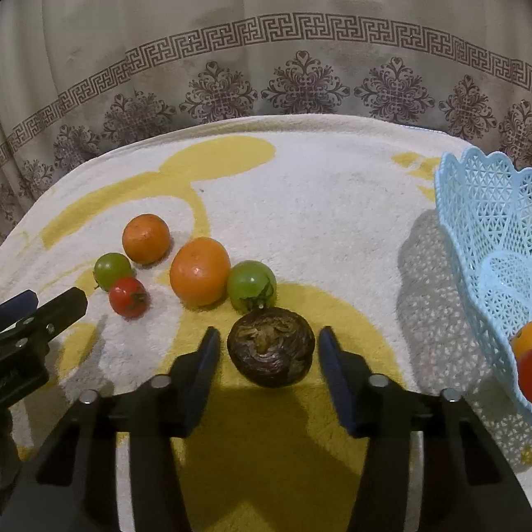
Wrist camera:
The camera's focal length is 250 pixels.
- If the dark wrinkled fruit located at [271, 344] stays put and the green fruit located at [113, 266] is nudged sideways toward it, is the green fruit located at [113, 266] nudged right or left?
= right
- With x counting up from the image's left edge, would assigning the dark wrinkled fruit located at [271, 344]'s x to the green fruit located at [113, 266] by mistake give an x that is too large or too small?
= too large
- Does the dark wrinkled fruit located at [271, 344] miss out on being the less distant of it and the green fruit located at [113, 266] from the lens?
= no
